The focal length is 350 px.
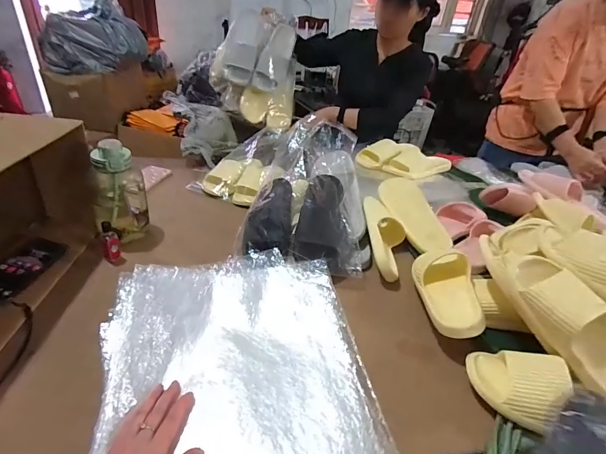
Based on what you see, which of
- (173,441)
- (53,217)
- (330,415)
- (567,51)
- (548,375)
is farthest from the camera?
(567,51)

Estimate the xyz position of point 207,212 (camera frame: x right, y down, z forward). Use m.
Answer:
(-0.301, -0.047, 1.091)

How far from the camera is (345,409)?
48.6 cm

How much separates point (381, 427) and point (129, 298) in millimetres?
419

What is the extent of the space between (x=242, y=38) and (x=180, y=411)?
1.271 meters

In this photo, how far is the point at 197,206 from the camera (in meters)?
1.073

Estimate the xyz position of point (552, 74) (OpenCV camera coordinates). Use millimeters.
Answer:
(895, -551, 1328)

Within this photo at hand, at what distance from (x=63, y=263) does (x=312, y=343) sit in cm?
52.2

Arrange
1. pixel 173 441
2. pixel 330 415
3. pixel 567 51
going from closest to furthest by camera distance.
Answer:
pixel 173 441 < pixel 330 415 < pixel 567 51

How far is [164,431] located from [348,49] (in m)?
1.545

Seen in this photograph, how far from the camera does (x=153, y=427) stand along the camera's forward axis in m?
0.428

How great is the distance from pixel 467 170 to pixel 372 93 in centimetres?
52.1

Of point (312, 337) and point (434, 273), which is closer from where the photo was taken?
point (312, 337)

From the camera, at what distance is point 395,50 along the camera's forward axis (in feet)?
4.563

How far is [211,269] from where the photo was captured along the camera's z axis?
660 millimetres

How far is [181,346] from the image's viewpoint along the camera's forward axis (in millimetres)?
534

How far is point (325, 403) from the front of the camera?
19.33 inches

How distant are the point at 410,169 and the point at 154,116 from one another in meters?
1.881

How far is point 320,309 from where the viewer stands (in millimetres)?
615

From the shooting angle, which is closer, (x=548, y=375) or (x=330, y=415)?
(x=330, y=415)

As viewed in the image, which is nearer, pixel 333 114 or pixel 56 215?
pixel 56 215

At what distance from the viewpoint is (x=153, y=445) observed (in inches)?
16.17

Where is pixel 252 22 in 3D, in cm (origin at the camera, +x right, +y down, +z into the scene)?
(-18.9, -76.2, 130.8)
